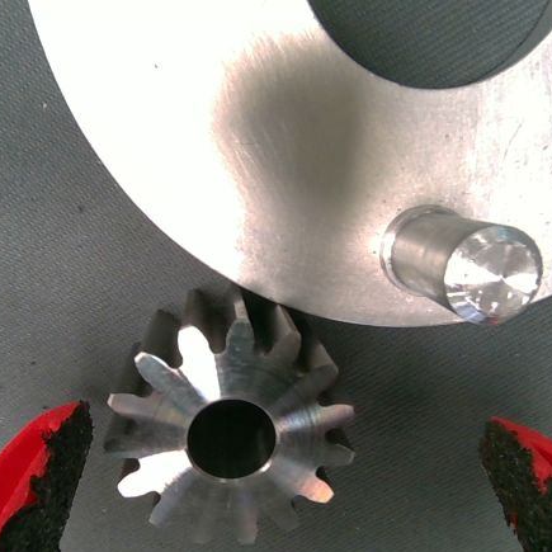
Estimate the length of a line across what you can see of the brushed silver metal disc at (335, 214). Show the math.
Physical span ≈ 4.7 cm
Endpoints: (335, 45), (335, 317)
Span in the image = 317 - 45 = 272 px
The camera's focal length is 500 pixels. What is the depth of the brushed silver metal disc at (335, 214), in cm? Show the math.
Distance from the camera = focal length × physical span / span in the image = 500 × 4.7 / 272 = 8.6 cm
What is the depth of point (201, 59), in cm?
8.1
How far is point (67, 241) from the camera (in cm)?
9.4
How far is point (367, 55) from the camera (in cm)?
8.7
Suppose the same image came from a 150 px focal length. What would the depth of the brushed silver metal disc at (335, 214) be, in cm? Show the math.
Distance from the camera = focal length × physical span / span in the image = 150 × 4.7 / 272 = 2.6 cm
